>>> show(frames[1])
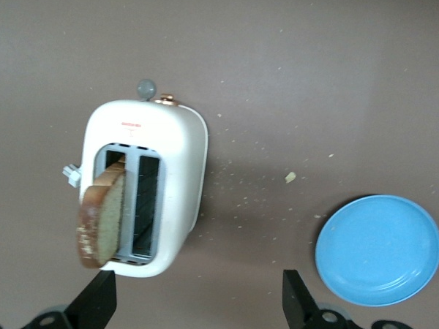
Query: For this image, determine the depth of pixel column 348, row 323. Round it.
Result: About 0.10 m.
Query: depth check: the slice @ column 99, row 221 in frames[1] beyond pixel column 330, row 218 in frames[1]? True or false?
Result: False.
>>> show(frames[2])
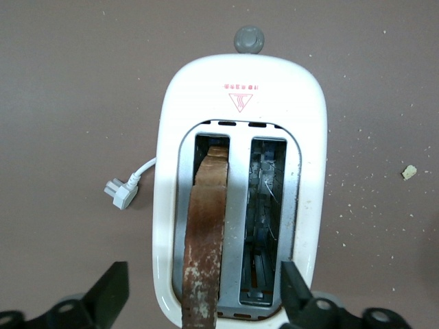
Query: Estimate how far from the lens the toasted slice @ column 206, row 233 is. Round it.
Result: About 0.13 m.
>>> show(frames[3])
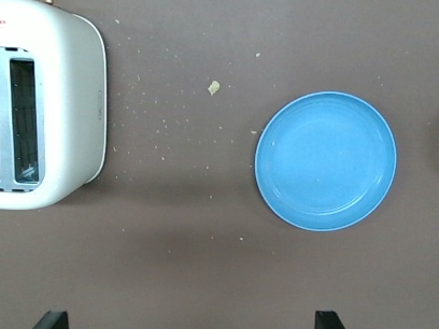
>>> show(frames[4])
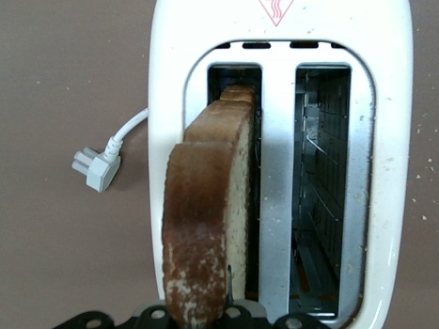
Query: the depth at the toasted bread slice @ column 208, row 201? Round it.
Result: About 0.10 m.
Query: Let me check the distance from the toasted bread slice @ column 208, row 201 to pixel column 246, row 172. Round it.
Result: About 0.05 m.
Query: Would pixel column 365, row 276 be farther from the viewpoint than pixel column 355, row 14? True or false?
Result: True.
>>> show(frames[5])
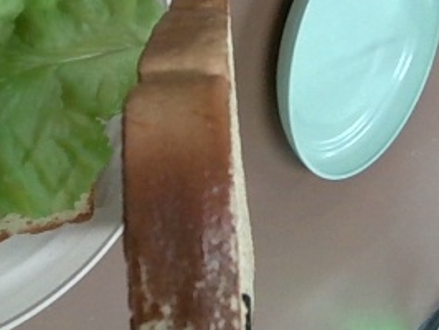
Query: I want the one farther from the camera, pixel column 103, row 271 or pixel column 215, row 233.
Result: Pixel column 103, row 271.
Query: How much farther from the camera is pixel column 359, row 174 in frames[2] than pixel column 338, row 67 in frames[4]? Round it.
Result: 0.17 m.
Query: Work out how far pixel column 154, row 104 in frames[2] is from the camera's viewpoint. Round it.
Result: About 0.36 m.
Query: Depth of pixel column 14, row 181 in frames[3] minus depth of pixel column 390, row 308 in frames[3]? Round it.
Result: About -0.21 m.
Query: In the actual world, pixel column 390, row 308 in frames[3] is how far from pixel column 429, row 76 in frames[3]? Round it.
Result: About 0.36 m.
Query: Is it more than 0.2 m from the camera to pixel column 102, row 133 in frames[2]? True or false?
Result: True.
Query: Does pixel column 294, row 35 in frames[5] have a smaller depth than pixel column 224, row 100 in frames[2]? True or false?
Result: False.
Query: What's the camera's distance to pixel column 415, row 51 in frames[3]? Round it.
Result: About 0.58 m.
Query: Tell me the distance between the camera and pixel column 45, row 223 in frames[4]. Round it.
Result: About 0.37 m.
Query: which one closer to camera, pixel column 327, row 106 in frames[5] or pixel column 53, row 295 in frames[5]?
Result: Pixel column 53, row 295 in frames[5].
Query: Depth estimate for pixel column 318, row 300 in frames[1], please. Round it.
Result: About 0.52 m.
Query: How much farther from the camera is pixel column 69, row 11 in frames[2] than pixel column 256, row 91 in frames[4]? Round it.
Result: 0.16 m.
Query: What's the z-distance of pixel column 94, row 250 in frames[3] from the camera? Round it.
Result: About 0.63 m.
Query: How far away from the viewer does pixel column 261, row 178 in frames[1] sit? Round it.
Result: About 0.49 m.
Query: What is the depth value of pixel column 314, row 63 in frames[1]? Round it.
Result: About 0.45 m.
